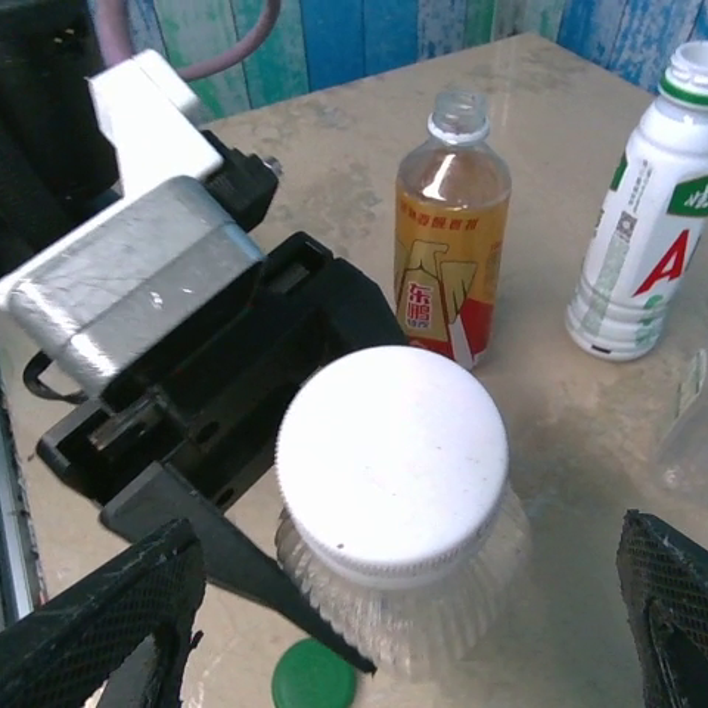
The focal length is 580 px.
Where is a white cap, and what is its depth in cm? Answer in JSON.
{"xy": [393, 453], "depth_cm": 9.3}
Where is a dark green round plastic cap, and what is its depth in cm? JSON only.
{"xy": [310, 677], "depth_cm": 27.9}
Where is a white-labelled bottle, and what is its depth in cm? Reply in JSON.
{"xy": [668, 176], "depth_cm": 30.0}
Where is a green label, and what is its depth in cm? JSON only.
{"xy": [693, 195], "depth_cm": 30.6}
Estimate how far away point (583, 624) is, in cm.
29.8
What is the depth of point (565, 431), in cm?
37.4
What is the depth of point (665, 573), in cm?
7.8
